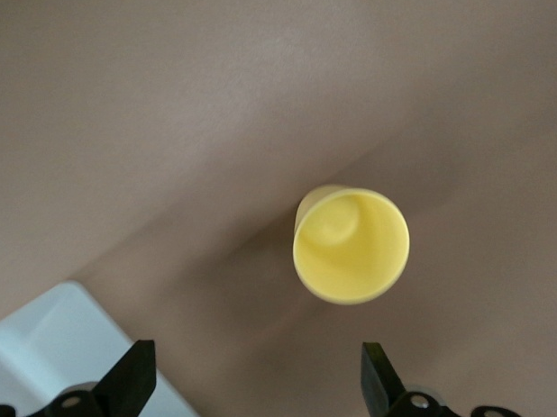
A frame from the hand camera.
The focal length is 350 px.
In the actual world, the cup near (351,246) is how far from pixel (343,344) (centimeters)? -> ~11 centimeters.
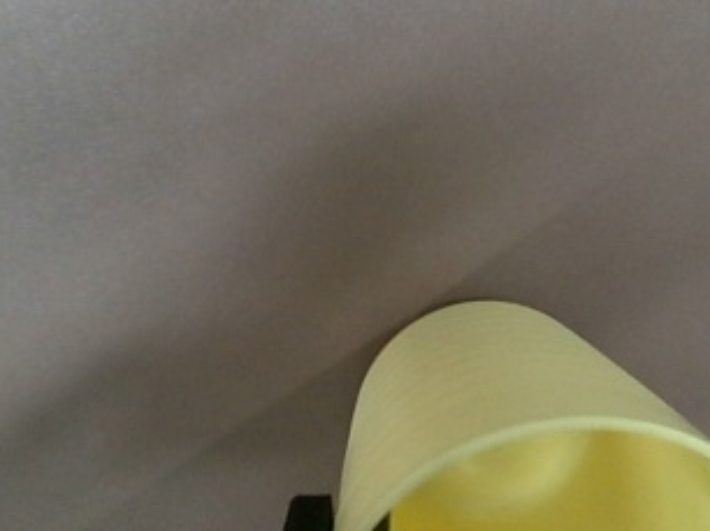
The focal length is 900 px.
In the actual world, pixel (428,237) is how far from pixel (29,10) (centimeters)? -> ~9 centimeters.
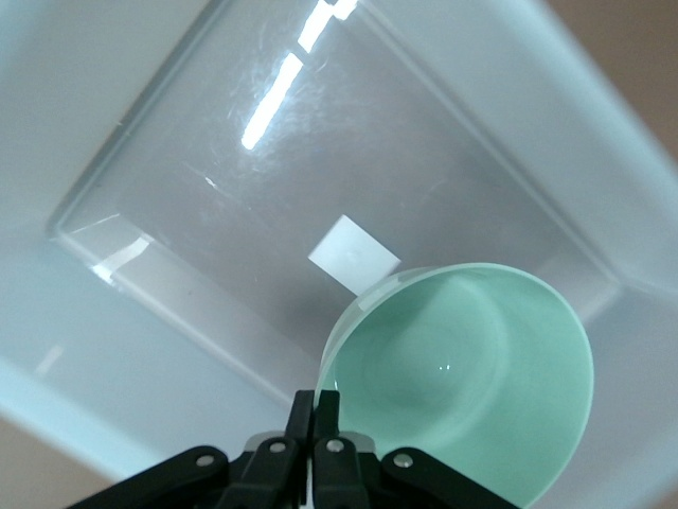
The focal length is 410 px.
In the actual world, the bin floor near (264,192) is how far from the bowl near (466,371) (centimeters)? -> ~15 centimeters.
